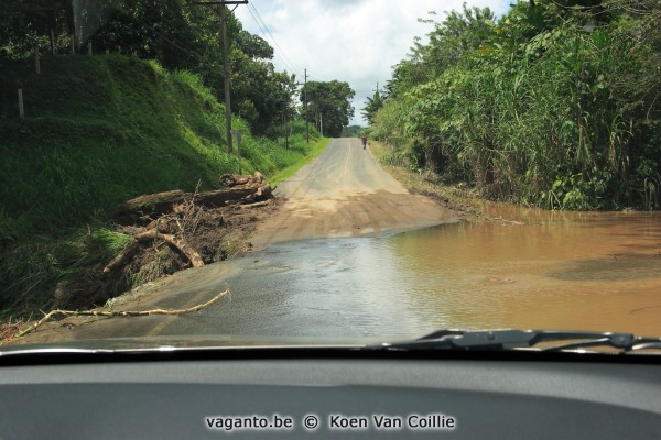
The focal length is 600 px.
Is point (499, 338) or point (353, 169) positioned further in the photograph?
point (353, 169)

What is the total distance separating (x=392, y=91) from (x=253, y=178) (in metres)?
38.1

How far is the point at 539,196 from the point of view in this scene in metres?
18.1

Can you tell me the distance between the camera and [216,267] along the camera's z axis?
1070cm

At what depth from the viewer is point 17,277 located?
34.1 feet

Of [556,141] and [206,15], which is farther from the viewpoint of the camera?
[206,15]

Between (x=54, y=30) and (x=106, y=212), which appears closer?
(x=106, y=212)

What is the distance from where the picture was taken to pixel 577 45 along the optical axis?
1734cm

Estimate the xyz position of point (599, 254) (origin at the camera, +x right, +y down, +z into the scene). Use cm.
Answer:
(475, 61, 1062)

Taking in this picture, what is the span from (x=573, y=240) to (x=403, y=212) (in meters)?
5.59

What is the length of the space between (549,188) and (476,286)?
1061cm

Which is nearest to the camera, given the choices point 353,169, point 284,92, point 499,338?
point 499,338

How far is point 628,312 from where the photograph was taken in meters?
6.82

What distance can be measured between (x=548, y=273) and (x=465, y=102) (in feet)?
46.8

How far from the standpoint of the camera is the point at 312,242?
1306cm

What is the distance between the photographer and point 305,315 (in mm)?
7062

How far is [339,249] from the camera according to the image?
12117mm

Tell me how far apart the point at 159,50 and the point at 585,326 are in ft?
93.7

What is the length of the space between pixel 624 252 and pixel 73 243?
10340mm

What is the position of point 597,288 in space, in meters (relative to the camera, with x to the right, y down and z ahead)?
(3.55, 0.92, 8.00)

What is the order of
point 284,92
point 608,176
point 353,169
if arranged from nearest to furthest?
point 608,176
point 353,169
point 284,92

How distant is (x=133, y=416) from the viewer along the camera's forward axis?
2.00m

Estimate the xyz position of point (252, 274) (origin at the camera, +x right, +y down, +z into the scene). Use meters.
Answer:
(-1.27, 0.89, 9.86)
